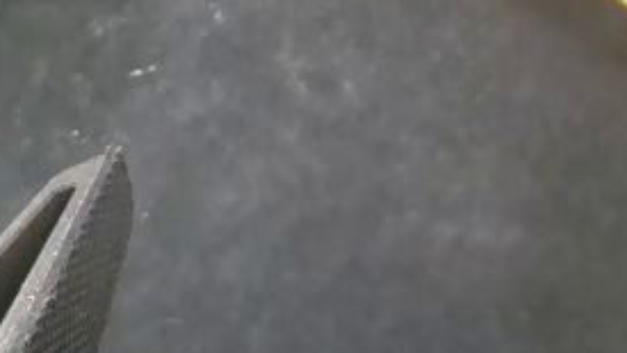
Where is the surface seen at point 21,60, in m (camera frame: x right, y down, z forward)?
(-0.118, -0.047, 0.307)

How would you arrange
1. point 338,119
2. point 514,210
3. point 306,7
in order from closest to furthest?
point 514,210, point 338,119, point 306,7

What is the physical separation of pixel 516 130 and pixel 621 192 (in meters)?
0.041

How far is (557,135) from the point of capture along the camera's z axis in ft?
0.832

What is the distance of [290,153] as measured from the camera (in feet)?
0.879

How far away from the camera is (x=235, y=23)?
29.8cm

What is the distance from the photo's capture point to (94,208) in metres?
0.113

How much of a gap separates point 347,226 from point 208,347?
61 millimetres

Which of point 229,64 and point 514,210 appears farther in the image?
point 229,64

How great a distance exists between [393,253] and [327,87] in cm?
7.0

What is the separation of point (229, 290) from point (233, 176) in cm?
4.3

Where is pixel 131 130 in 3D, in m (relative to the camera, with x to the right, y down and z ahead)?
(-0.068, -0.017, 0.283)

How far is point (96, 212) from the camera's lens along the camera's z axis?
4.48 inches

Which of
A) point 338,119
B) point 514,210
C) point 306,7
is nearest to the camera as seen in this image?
point 514,210

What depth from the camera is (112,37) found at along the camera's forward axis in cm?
30.5

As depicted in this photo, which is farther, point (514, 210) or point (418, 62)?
point (418, 62)

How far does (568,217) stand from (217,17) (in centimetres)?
15.6

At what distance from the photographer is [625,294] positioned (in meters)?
0.225

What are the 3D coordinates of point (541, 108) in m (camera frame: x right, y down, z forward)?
(0.080, -0.024, 0.259)

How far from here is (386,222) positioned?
0.820 ft

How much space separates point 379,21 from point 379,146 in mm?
54

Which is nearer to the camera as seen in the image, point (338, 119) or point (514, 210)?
point (514, 210)

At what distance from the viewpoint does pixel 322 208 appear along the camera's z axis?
256mm
